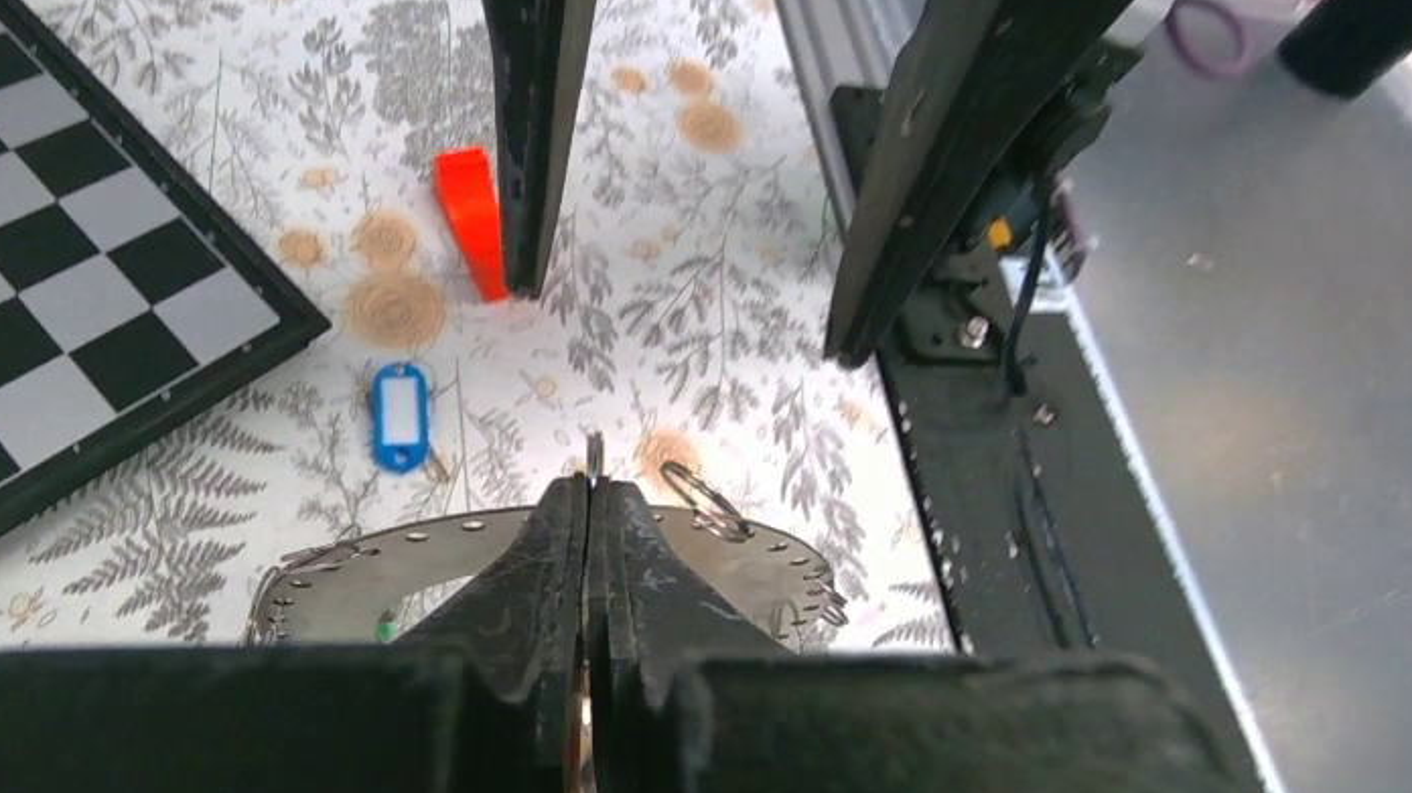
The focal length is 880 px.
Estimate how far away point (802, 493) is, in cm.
39.1
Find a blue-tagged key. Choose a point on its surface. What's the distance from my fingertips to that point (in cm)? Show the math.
Where the fingertips would meet: at (599, 500), depth ≈ 14.9 cm
Blue-tagged key: at (402, 390), depth ≈ 37.0 cm
Ahead = object depth - fingertip depth = 37.0 - 14.9 = 22.1 cm
Right of the fingertips ≈ -8.7 cm
Down from the fingertips ≈ -1.9 cm
Total distance = √(ahead² + right² + down²) = √(22.1² + (-8.7)² + (-1.9)²) = 23.8 cm
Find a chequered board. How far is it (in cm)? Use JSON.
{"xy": [19, 301], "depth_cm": 34.2}
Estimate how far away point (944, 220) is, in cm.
12.1
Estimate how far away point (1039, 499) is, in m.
0.41
